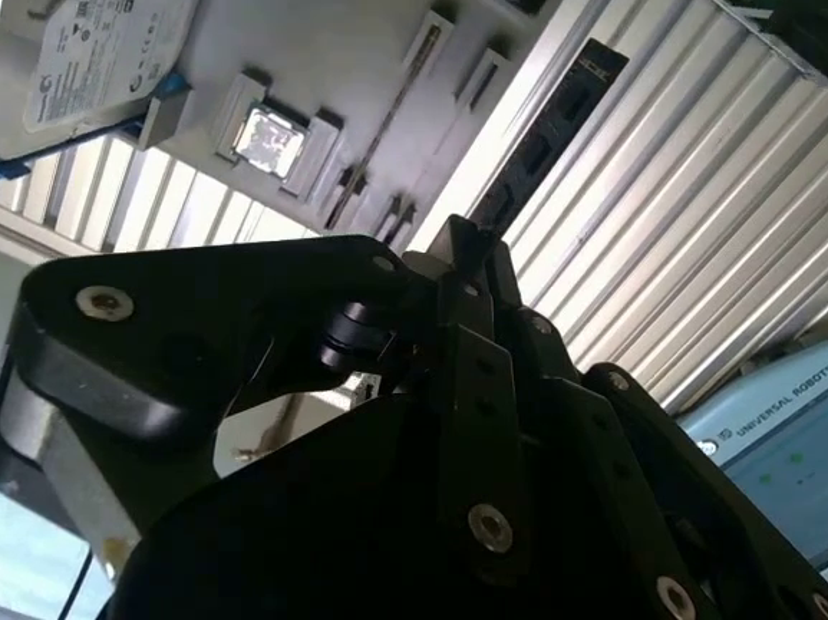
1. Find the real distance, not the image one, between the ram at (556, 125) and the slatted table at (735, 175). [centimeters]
Just about 26.6 cm.
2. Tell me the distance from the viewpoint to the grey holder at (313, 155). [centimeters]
Somewhere near 33.9 cm.
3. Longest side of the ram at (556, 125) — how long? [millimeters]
53 mm end to end.
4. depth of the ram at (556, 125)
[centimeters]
I'd say 13.9 cm.
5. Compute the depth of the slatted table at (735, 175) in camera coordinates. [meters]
Maybe 0.354 m.
